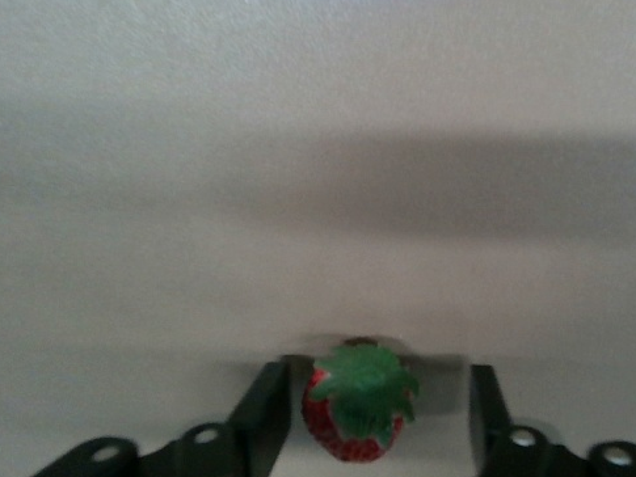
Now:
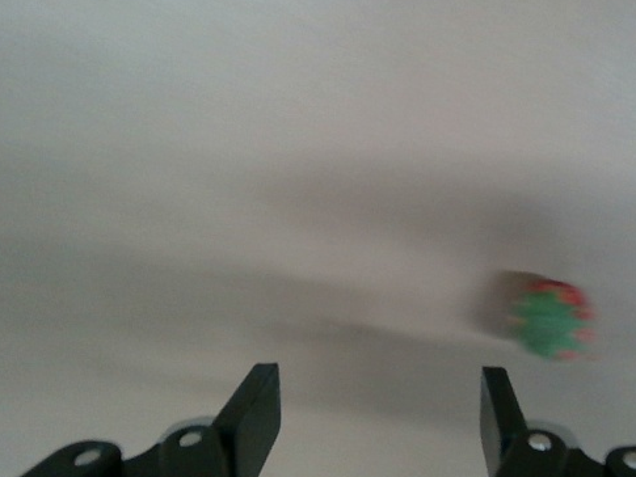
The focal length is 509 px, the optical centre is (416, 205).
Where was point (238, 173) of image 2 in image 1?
[437, 53]
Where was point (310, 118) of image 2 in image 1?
out of view
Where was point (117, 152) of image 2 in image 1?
[262, 50]
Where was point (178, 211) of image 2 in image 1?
[358, 126]
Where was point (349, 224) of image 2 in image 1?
[604, 107]
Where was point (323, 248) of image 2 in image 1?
[568, 149]
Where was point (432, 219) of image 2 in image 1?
out of view
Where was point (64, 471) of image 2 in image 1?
on the gripper
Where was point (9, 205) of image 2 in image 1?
[127, 153]
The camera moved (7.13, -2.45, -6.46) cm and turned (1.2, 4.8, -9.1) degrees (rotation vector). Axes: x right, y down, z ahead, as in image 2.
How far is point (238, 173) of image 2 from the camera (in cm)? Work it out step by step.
In image 1: (437, 53)
Lens distortion: small
Without the rotation = (437, 53) rotated by (-1.2, -4.8, 9.1) degrees = (417, 67)
Disparity in x = 417 - 238 = 179 px
Pixels from centre = 417 - 416 = 1 px
Depth = (focal length · move right - pixels from centre · move ahead) / disparity = (509 · 7.13 - 1 · (-6.46)) / 179 = (3629.17 - (-6.46)) / 179 = 3635.63 / 179 = 20.3 cm
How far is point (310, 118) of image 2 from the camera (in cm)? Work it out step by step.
In image 1: out of view, so can't triangulate
Estimated depth ≈ 19.8 cm
